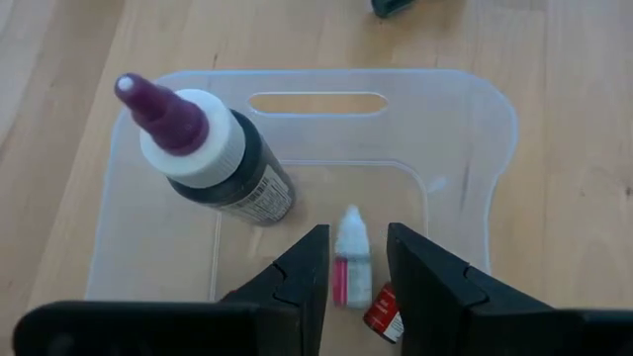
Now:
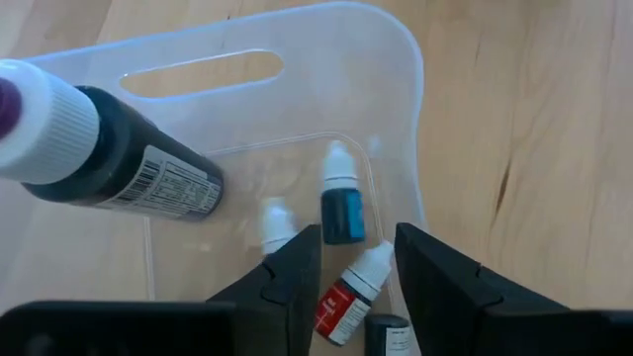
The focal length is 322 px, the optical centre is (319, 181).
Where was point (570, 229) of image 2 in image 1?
[529, 211]
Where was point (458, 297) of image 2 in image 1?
on the gripper
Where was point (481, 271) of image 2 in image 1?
on the gripper
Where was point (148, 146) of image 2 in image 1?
moved
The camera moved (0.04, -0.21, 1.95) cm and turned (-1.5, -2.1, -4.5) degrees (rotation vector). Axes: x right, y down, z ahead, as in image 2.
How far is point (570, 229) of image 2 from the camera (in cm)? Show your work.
Match in image 1: (529, 211)
Lens distortion: small
With the camera's turn undone = (529, 211) rotated by (1.5, 2.1, 4.5) degrees = (543, 220)
Disparity in x = 543 − 570 = -27 px
Pixels from centre = 543 − 319 = 224 px
Depth = (focal length × move right − pixels from centre × move ahead) / disparity = (322 × 0.04 − 224 × 1.95) / (-27) = (12.88 − 436.8) / (-27) = -423.92 / (-27) = 15.7 cm
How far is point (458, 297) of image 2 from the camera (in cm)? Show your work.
Match in image 1: it moves with the camera, so can't triangulate
Depth by eye ≈ 6.3 cm
